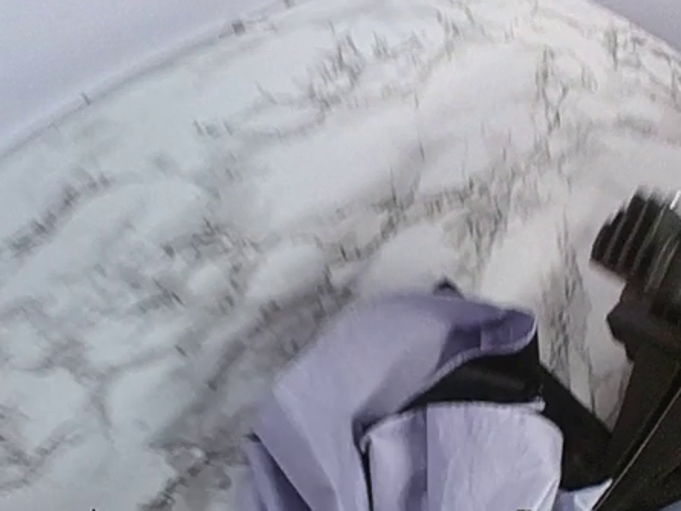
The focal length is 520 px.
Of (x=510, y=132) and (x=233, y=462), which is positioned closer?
(x=233, y=462)

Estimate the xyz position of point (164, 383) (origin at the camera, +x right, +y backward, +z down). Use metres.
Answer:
(-0.080, -0.220, 0.058)

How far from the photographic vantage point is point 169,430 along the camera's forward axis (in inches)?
8.13

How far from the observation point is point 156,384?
0.219 metres

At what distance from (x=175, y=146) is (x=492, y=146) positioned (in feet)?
0.685

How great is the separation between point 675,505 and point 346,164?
25.4 centimetres

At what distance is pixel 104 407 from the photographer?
209mm

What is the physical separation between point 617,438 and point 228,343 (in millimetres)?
174

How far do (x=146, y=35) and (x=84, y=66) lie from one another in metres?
0.053

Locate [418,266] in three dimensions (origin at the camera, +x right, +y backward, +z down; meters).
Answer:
(0.041, -0.270, 0.006)

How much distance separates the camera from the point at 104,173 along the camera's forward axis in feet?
0.973

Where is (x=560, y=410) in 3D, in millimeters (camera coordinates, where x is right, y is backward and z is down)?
(92, -194, 63)

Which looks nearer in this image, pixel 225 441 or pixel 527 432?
pixel 527 432

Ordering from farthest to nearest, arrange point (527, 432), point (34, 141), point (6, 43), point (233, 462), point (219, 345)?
point (34, 141), point (6, 43), point (219, 345), point (233, 462), point (527, 432)

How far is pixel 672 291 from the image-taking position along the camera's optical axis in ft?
0.375

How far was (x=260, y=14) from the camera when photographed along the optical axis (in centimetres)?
41.8

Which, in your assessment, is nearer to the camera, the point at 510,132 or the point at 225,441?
the point at 225,441

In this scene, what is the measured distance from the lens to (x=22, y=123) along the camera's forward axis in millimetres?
302

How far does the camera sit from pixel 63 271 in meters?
0.251

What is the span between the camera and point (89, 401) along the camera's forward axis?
0.688 ft

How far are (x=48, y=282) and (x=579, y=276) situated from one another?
29.5cm

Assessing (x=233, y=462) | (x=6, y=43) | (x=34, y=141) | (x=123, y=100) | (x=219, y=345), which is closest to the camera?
(x=233, y=462)

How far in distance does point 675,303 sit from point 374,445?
0.358ft
